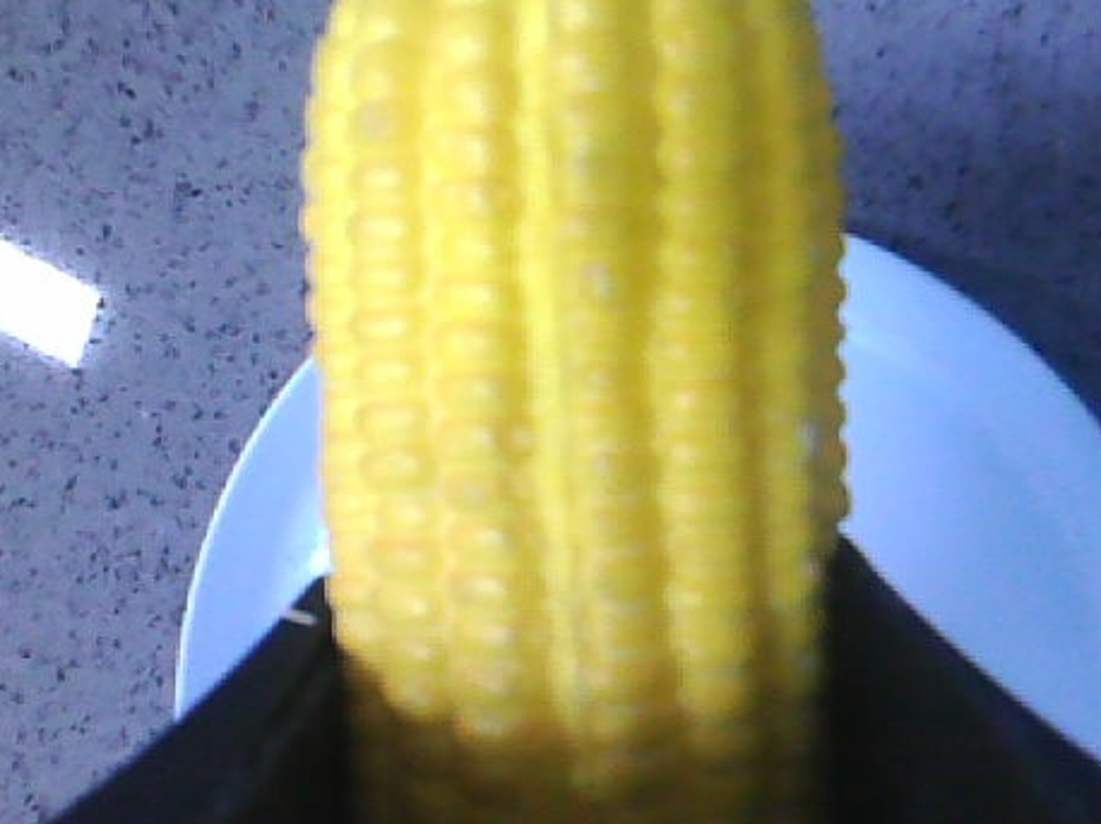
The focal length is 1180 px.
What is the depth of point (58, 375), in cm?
28.3
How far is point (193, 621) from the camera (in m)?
0.238
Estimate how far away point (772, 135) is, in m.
0.099
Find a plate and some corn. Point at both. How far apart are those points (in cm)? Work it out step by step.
Plate: at (1003, 515), depth ~ 20.3 cm
Corn: at (570, 222), depth ~ 9.3 cm
Difference in the image plane ~ 8.4 cm
Depth difference = 20.3 - 9.3 = 11.0 cm
Total distance = sqrt(difference in the image plane**2 + depth difference**2) = sqrt(8.4**2 + 11.0**2) = 13.8 cm
